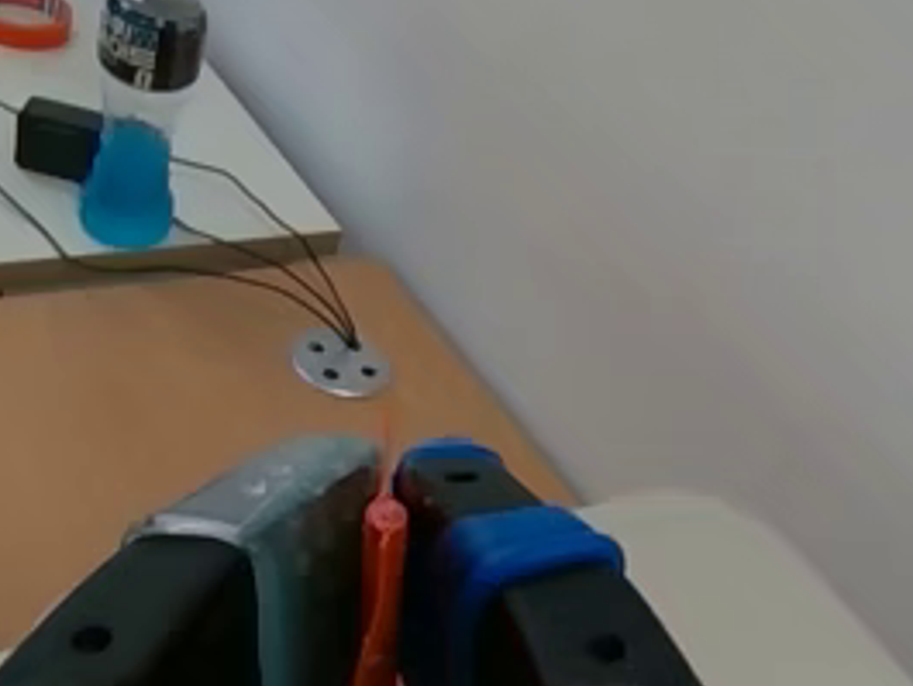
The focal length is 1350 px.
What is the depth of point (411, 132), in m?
1.07
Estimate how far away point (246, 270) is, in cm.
106.5
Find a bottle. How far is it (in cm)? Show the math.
Position in the image: (149, 15)
Edges: (106, 88), (188, 98)
Apparent span = sqrt((188 - 106)^2 + (98 - 88)^2) = 83 px
Physical span ≈ 5.7 cm
Distance = focal length * physical span / apparent span = 1350 * 5.7 / 83 = 92.7 cm
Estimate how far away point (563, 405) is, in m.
0.98
